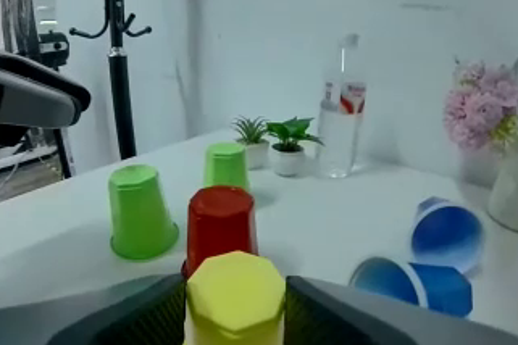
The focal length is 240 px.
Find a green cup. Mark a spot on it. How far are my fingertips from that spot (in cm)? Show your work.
Where the fingertips would meet: at (222, 272), depth ≈ 10.7 cm
Green cup: at (144, 228), depth ≈ 21.3 cm
Forward = object depth - fingertip depth = 21.3 - 10.7 = 10.6 cm
Right of the fingertips ≈ -7.9 cm
Down from the fingertips ≈ 1.2 cm
Straight-line distance = sqrt(forward^2 + right^2 + down^2) = sqrt(10.6^2 + (-7.9)^2 + 1.2^2) = 13.3 cm
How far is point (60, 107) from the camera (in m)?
0.146
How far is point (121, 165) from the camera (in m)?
0.435
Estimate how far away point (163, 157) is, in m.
0.474
